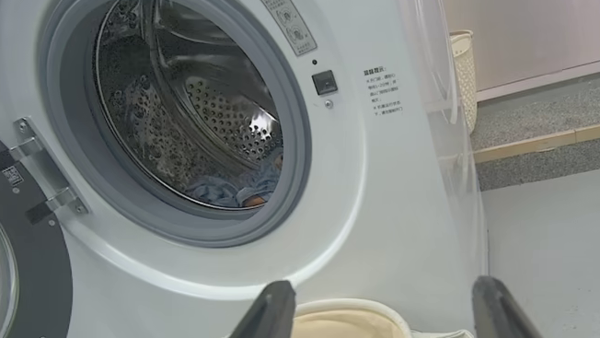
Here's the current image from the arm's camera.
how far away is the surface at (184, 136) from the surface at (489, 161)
71 centimeters
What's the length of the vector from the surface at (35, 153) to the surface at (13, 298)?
18 centimeters
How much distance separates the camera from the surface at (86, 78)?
65 centimeters
